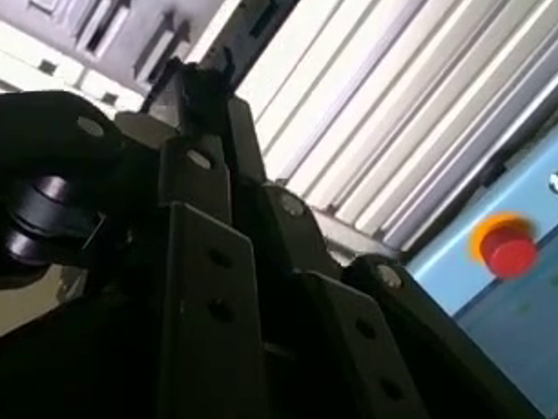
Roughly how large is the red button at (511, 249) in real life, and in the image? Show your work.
Real span: about 2.8 cm
Opposite edges: (485, 263), (530, 240)
Span in pixels = sqrt((530 - 485)^2 + (263 - 240)^2) = 51 px
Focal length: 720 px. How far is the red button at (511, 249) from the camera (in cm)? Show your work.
Depth = focal length * real span / span in pixels = 720 * 2.8 / 51 = 39.5 cm
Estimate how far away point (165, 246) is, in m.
0.09
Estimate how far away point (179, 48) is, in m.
0.38
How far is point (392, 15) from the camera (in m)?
0.40
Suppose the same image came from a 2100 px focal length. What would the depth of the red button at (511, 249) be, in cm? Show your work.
Depth = focal length * real span / span in pixels = 2100 * 2.8 / 51 = 115.3 cm
